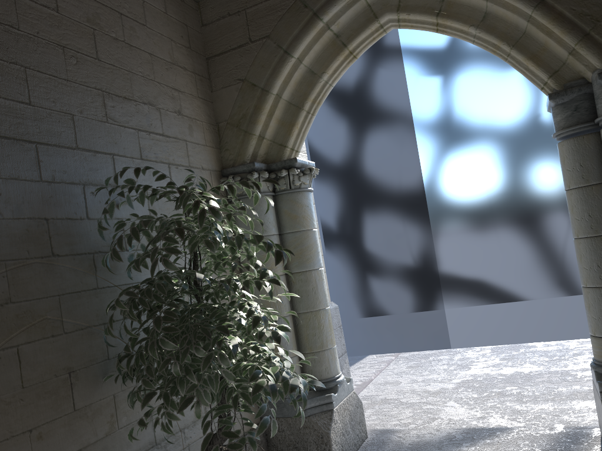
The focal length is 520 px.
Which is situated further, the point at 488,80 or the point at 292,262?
the point at 488,80

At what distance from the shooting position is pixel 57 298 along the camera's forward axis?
181 centimetres

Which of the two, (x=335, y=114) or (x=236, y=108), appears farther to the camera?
(x=335, y=114)

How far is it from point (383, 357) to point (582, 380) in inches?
85.5

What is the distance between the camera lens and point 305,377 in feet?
6.93

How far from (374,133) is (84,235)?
121 inches

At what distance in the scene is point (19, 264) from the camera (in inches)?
66.9

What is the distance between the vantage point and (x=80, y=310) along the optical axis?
1896mm

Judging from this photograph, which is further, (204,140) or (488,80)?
(488,80)

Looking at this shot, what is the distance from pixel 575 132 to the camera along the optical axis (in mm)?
2371

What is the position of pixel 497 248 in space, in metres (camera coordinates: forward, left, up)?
(4.14, -1.56, 0.01)

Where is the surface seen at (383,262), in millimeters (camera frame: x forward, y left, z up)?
(4525, -713, -113)

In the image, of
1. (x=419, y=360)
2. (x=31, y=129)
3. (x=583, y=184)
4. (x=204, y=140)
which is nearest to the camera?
(x=31, y=129)

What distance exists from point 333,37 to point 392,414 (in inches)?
97.4

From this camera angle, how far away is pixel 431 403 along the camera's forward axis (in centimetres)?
372

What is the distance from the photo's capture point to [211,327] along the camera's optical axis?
1636mm

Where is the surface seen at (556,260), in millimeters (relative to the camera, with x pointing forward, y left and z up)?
(3980, -1952, -82)

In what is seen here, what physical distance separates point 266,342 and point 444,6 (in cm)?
186

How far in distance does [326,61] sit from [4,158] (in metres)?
1.75

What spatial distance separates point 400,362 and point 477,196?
1.89m

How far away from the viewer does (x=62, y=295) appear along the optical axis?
72.2 inches

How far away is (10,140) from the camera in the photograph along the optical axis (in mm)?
1741

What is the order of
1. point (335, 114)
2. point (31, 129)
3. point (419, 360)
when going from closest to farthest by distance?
point (31, 129), point (335, 114), point (419, 360)
